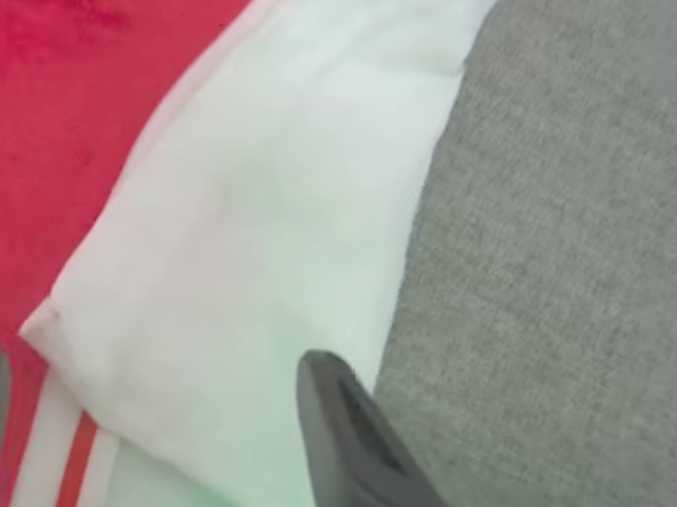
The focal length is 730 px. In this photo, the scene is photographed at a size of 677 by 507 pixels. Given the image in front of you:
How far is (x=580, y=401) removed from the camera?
17.2cm

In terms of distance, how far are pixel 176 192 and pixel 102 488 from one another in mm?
58

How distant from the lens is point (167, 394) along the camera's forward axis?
0.12 m

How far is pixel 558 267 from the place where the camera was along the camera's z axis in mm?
177

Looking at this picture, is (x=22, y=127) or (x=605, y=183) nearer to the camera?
(x=22, y=127)

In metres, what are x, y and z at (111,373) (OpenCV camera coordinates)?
(-0.038, 0.021, 0.121)

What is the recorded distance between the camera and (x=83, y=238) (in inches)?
5.21

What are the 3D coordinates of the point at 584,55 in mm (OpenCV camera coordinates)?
(58, -48, 198)

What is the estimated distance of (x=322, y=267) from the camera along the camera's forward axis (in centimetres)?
13.7

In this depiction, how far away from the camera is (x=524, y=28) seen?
0.19 m

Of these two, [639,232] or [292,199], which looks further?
[639,232]

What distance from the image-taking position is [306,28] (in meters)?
0.14

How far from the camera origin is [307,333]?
0.14 m

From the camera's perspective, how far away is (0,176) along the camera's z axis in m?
0.13

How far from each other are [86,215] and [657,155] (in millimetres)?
137

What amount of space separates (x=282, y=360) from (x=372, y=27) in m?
0.07

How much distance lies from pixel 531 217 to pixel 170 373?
9.3 centimetres

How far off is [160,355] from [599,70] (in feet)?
0.44

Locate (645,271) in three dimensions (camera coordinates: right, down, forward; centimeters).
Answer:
(6.6, 0.4, 18.6)

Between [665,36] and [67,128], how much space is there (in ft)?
0.51
